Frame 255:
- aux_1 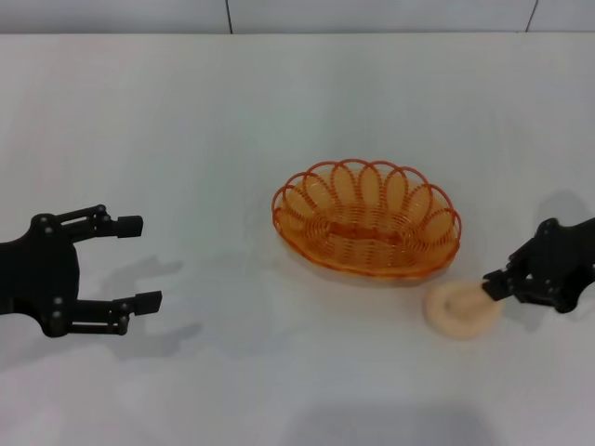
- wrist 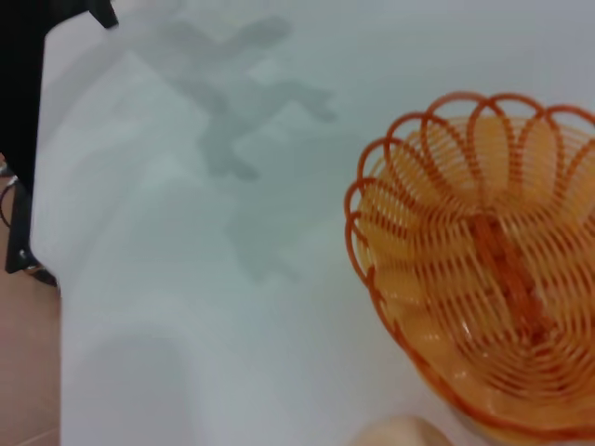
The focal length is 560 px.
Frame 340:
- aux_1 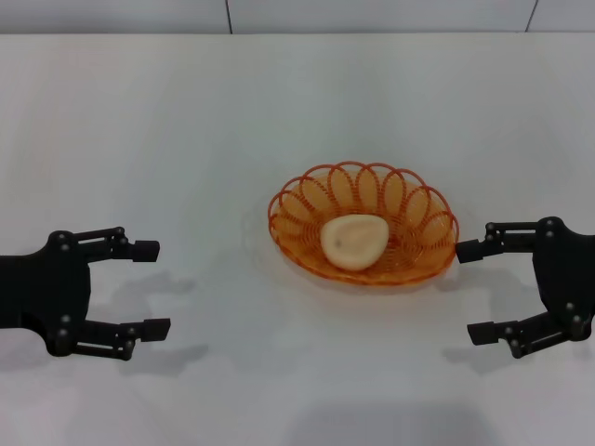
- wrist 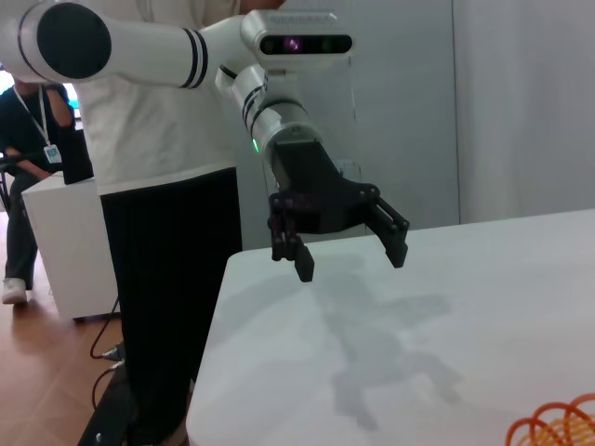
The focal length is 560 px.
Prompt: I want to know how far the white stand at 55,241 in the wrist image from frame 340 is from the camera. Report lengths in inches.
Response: about 88.1 inches

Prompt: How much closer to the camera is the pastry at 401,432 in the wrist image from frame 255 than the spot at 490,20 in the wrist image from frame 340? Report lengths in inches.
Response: 48.7 inches

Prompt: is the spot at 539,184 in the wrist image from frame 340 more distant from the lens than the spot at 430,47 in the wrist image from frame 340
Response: no

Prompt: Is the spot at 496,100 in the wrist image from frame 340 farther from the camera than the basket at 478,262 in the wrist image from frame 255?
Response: yes

